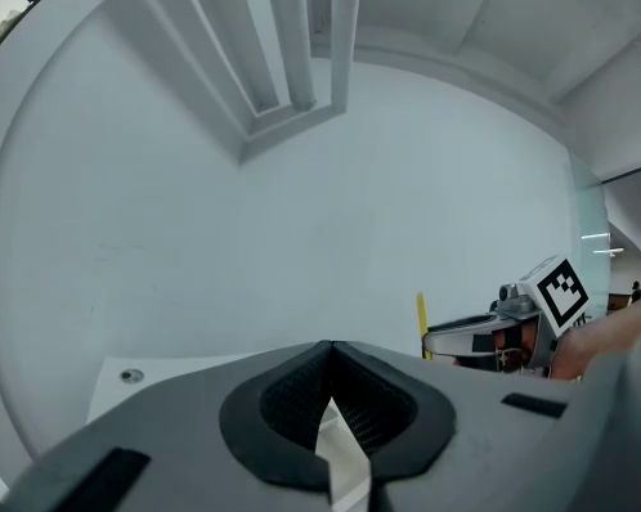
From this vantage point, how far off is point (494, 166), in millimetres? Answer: 869 millimetres
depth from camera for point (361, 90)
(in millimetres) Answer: 953 millimetres
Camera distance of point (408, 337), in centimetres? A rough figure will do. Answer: 86 centimetres
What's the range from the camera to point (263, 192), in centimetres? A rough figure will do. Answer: 95 centimetres
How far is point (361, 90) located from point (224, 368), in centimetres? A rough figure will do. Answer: 141 centimetres
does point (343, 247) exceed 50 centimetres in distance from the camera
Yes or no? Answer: Yes
